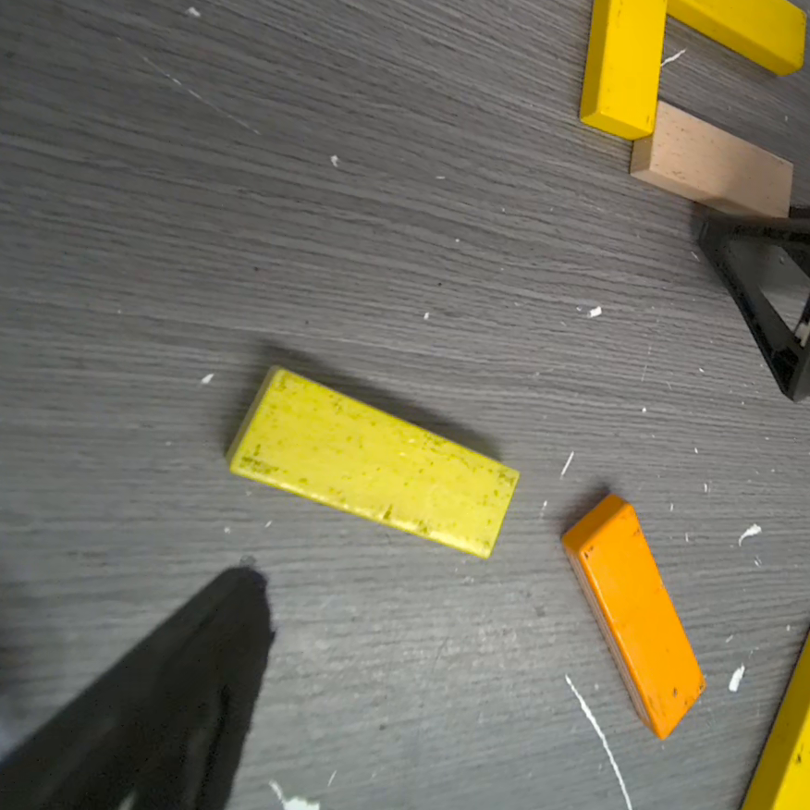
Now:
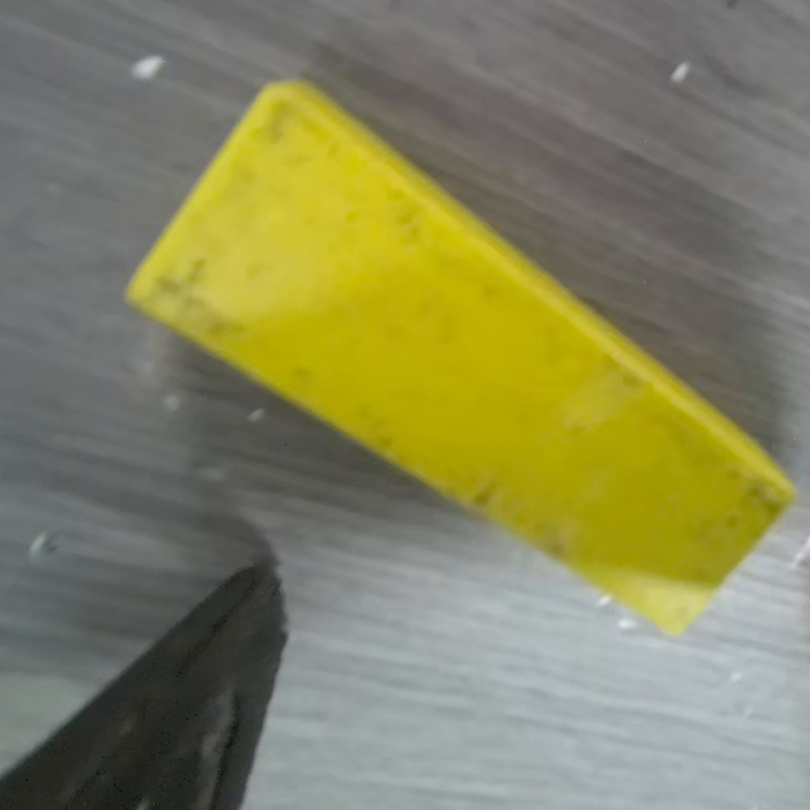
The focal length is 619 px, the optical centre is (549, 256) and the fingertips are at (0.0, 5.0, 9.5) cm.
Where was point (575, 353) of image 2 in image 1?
[412, 437]
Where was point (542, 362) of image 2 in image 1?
[400, 445]
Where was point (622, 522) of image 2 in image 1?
[449, 507]
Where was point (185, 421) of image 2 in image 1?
[235, 537]
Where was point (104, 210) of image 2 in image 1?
[190, 446]
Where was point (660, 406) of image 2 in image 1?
[451, 451]
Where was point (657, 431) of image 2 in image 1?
[453, 461]
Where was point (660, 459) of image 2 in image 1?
[458, 473]
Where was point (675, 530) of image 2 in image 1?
[473, 503]
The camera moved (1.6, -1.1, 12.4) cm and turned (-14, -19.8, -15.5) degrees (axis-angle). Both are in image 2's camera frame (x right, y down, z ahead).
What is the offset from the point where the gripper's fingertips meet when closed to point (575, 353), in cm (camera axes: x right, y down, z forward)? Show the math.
Same point in image 1: (412, 437)
Lens distortion: small, but non-square pixels can throw off triangulation
Estimated depth ≈ 7.7 cm
Right of the camera = (x − centre x) × depth / focal length = (575 − 549) × 7.7 / 619 = 0.3 cm
Down from the camera = (y − centre y) × depth / focal length = (353 − 256) × 7.7 / 619 = 1.2 cm
Offset = (right, down, depth) − fingertips = (0.3, 1.2, 7.7) − (0.0, 5.0, 9.5) = (0.3, -3.8, -1.8) cm
If I closed now, would that point be between the fingertips? no
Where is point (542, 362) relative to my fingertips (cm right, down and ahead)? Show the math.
Same point in image 1: (400, 445)
Lens distortion: small, but non-square pixels can throw off triangulation
Estimated depth ≈ 7.7 cm
Right of the camera = (x − centre x) × depth / focal length = (542 − 549) × 7.7 / 619 = -0.1 cm
Down from the camera = (y − centre y) × depth / focal length = (362 − 256) × 7.7 / 619 = 1.3 cm
Offset = (right, down, depth) − fingertips = (-0.1, 1.3, 7.7) − (0.0, 5.0, 9.5) = (-0.1, -3.7, -1.8) cm
If I closed now, would that point be between the fingertips? no
